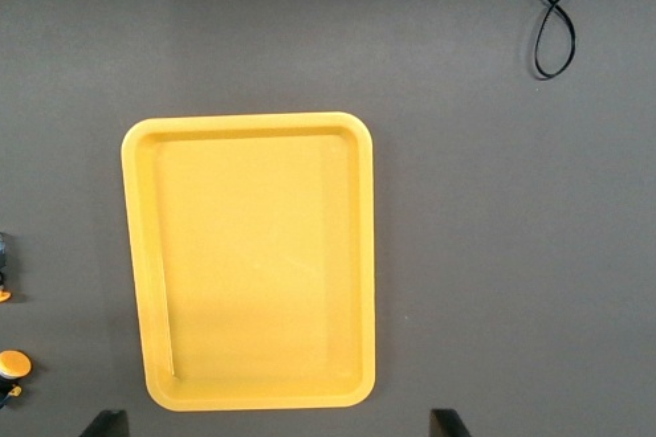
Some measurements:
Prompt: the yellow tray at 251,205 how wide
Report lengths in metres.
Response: 0.264 m.

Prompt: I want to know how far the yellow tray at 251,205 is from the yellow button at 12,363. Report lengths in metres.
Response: 0.340 m.

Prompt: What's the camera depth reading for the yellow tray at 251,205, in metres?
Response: 0.578 m.

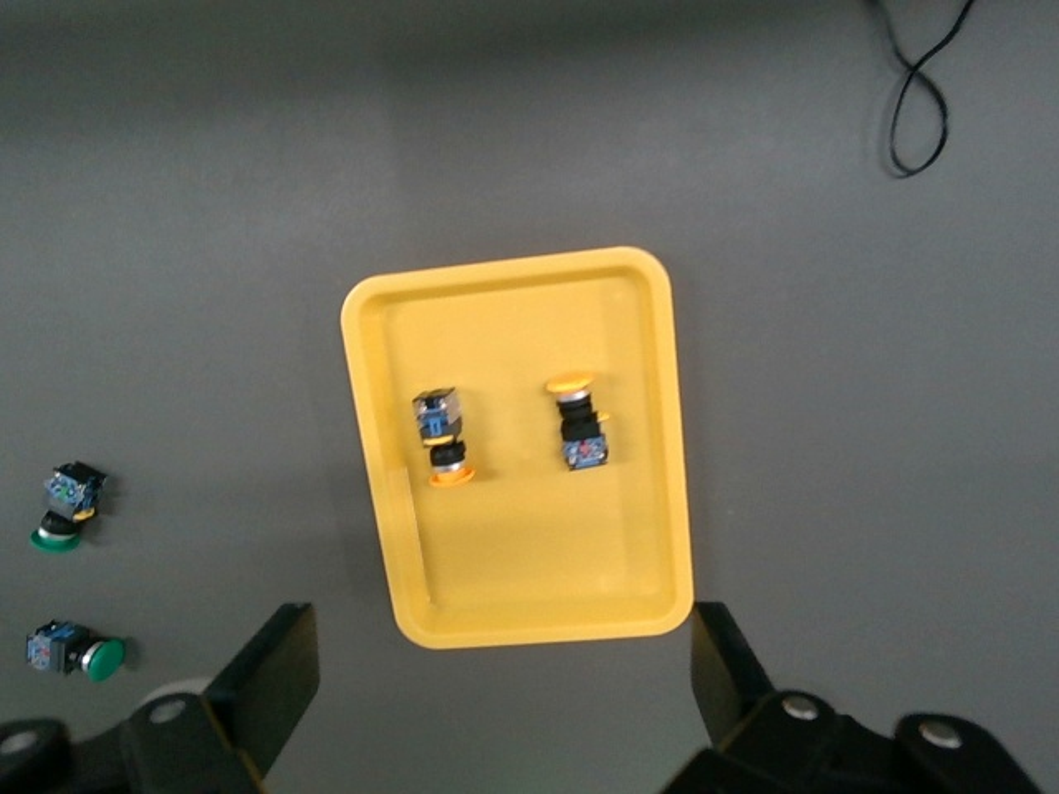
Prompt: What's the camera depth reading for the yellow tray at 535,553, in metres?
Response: 0.585 m.

